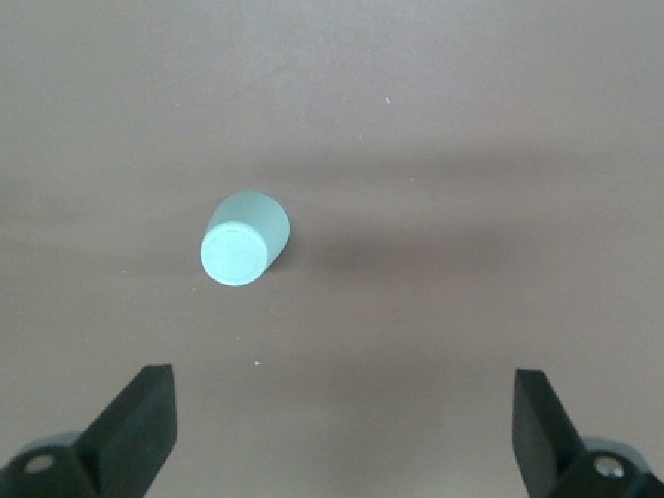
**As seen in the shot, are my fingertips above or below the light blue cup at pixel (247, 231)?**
Below.

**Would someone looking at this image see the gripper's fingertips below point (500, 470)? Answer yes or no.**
No.

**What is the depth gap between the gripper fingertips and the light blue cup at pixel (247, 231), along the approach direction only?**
About 0.314m.

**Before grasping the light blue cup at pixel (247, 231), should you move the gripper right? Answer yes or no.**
no

